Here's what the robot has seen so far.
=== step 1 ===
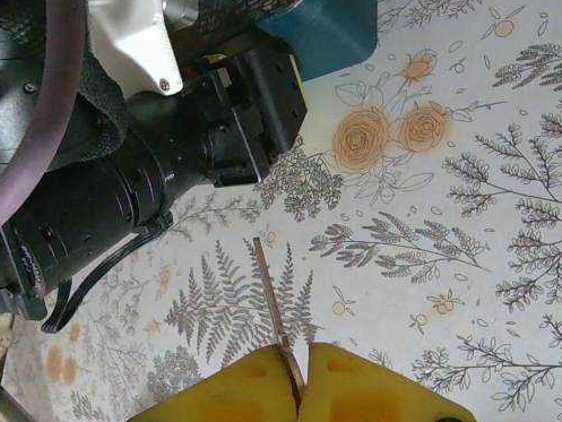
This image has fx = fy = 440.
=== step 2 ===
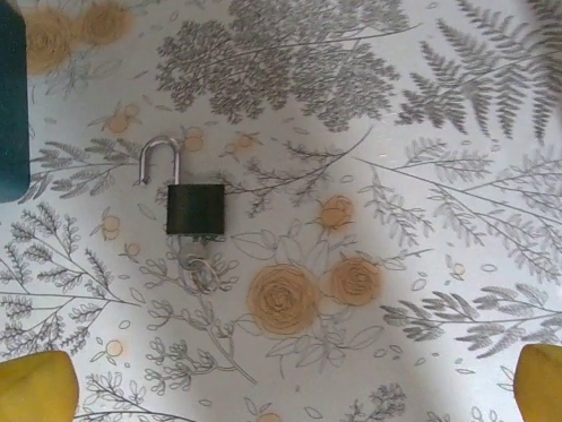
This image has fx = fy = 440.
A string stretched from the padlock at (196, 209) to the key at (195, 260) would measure 1.2 inches.
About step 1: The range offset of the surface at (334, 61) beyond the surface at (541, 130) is 2.6 inches.
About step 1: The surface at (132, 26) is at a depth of 8.2 inches.
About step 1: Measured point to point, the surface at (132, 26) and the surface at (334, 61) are 4.8 inches apart.
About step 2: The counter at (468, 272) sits 9.4 inches from the camera.
